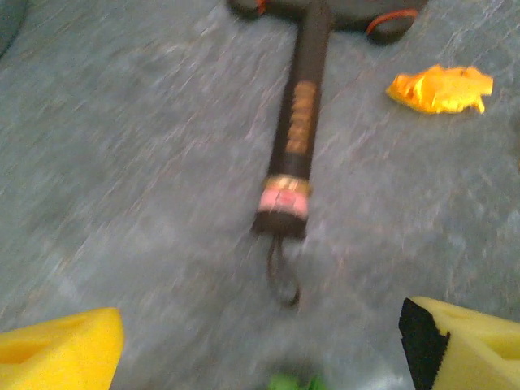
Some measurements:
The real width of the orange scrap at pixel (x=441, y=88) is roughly 3 centimetres.
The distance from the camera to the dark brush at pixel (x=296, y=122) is 18 centimetres.
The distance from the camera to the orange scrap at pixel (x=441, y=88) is 18 centimetres.
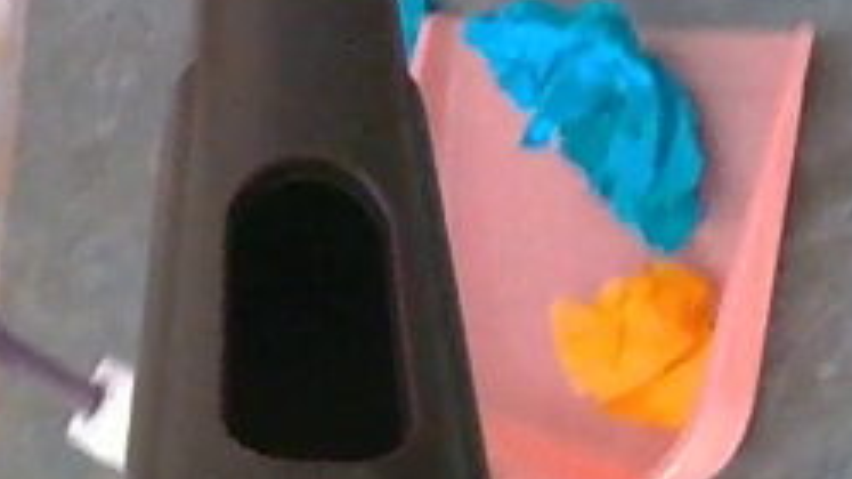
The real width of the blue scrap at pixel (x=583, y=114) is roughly 4 centimetres.
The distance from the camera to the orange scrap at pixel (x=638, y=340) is 35 centimetres.
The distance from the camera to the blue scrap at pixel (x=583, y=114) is 36 centimetres.
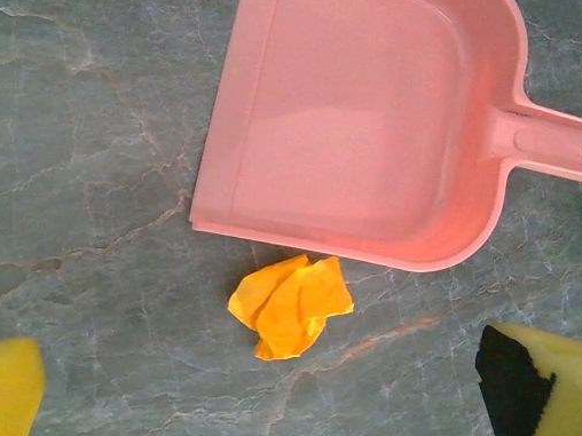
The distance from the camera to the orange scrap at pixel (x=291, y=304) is 19 centimetres.
